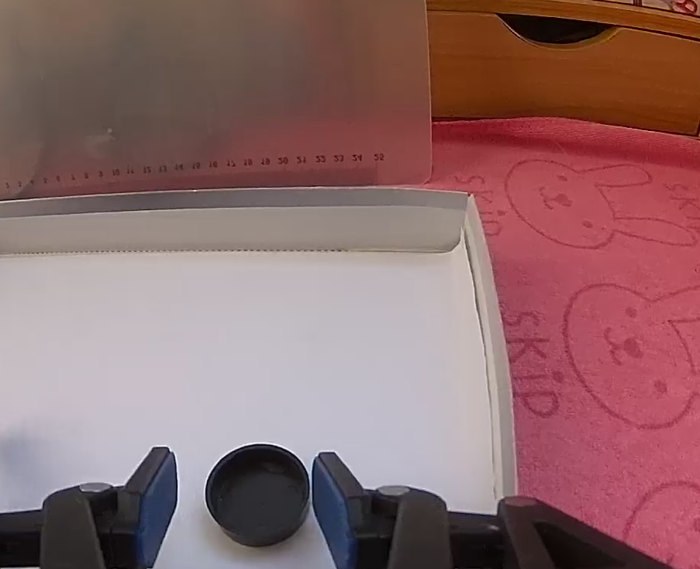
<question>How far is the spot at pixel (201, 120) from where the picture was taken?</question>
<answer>32.2 cm.</answer>
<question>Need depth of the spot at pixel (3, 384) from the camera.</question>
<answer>Maybe 22.0 cm.</answer>
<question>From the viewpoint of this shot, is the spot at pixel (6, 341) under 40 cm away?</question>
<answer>Yes.</answer>
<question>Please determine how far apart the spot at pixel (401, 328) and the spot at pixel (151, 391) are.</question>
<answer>Roughly 10.4 cm in a straight line.</answer>
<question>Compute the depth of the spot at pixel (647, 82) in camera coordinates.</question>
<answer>Around 32.6 cm.</answer>
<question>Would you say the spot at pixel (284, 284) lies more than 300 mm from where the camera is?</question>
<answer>No.</answer>
